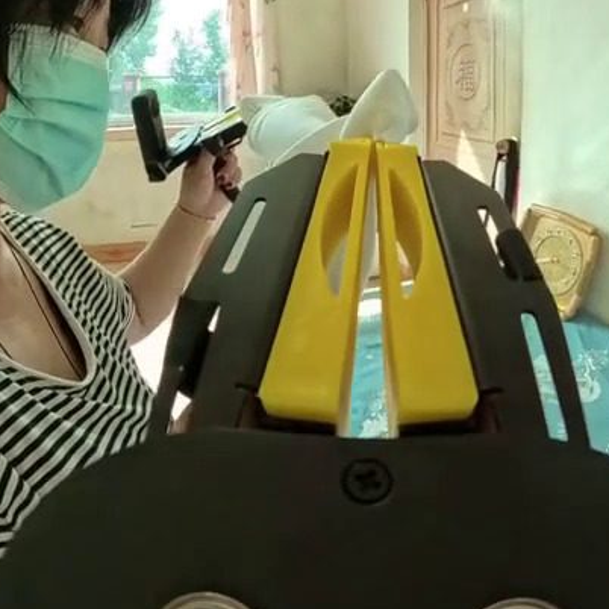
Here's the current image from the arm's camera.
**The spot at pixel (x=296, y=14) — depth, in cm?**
That's 311.5cm.

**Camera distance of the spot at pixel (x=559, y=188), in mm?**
About 1518mm from the camera.

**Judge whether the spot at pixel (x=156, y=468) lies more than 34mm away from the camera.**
yes

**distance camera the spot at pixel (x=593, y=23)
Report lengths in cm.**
It's roughly 105.6cm from the lens.

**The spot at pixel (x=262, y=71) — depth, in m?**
It's about 3.256m away.

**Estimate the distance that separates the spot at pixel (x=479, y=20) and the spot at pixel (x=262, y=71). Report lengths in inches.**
Somewhere around 81.5in.

